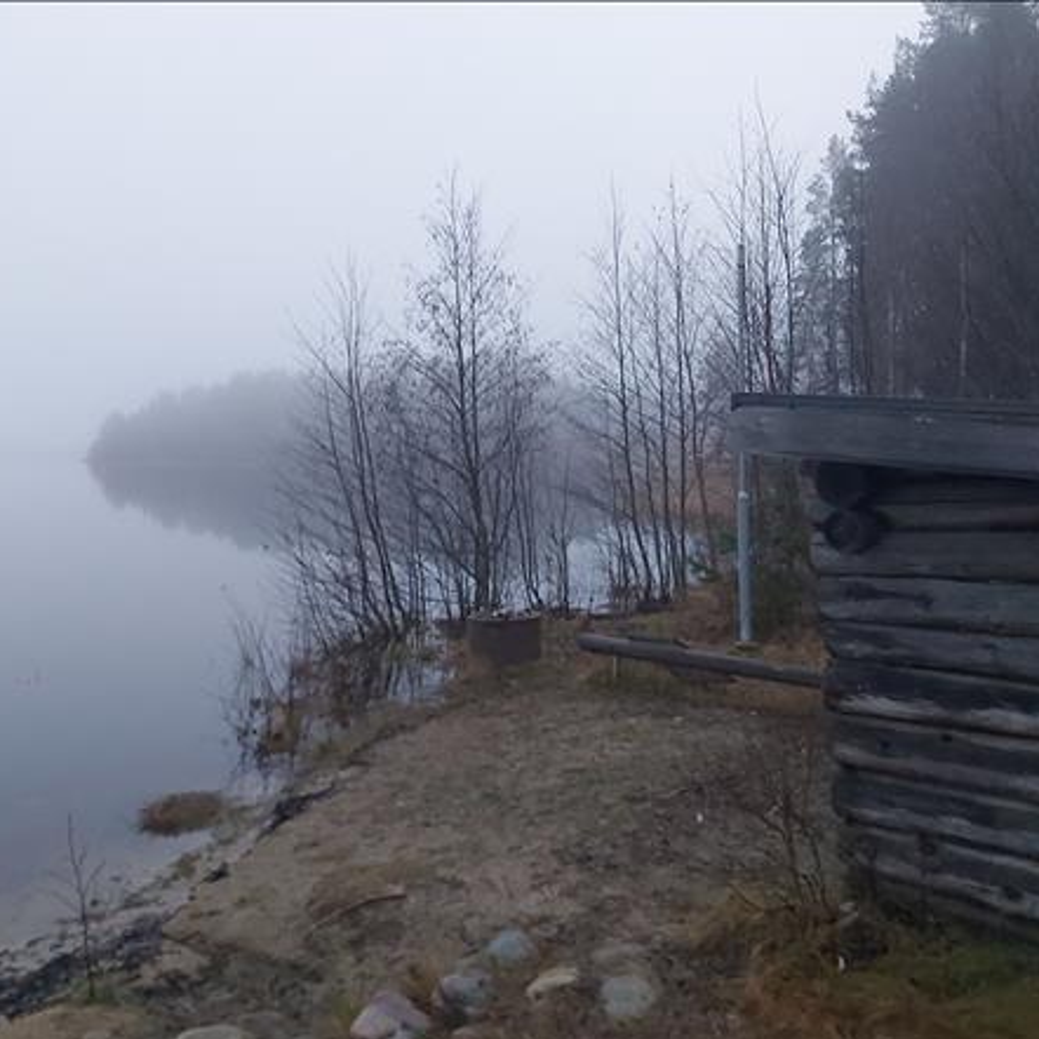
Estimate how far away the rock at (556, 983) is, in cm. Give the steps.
Edges: (525, 992), (580, 972)
Real size ≈ 27.7 cm
Size in pixels = √((580 − 525)² + (992 − 972)²) = 59 px
Focal length ≈ 1070 px
Distance = focal length × real size ÷ size in pixels = 1070 × 27.7 ÷ 59 = 502.4 cm
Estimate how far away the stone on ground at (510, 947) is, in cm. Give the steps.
Edges: (486, 948), (535, 948)
Real size ≈ 25.1 cm
Size in pixels = 535 − 486 = 49 px
Distance = focal length × real size ÷ size in pixels = 1070 × 25.1 ÷ 49 = 548.1 cm
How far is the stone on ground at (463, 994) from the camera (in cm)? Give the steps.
Edges: (435, 993), (491, 993)
Real size ≈ 26.3 cm
Size in pixels = 491 − 435 = 56 px
Distance = focal length × real size ÷ size in pixels = 1070 × 26.3 ÷ 56 = 502.5 cm
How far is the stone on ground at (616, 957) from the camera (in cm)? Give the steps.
Edges: (590, 959), (648, 955)
Real size ≈ 27.9 cm
Size in pixels = √((648 − 590)² + (959 − 955)²) = 58 px
Distance = focal length × real size ÷ size in pixels = 1070 × 27.9 ÷ 58 = 514.7 cm
